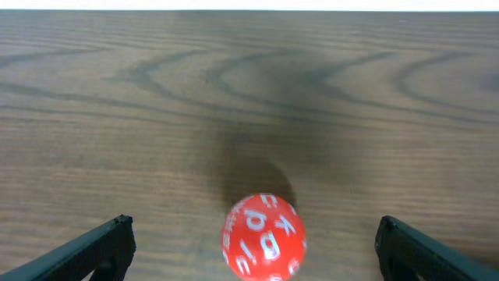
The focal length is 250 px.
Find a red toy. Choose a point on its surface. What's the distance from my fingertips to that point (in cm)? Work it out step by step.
Where the fingertips would meet: at (249, 230), depth ≈ 9.5 cm
Red toy: at (263, 239), depth ≈ 16.2 cm
Ahead = object depth - fingertip depth = 16.2 - 9.5 = 6.7 cm
Right of the fingertips ≈ 0.9 cm
Down from the fingertips ≈ 2.9 cm
Straight-line distance = √(ahead² + right² + down²) = √(6.7² + 0.9² + 2.9²) = 7.4 cm
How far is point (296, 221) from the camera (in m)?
0.176
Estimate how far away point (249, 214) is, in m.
0.174
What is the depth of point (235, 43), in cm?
29.6
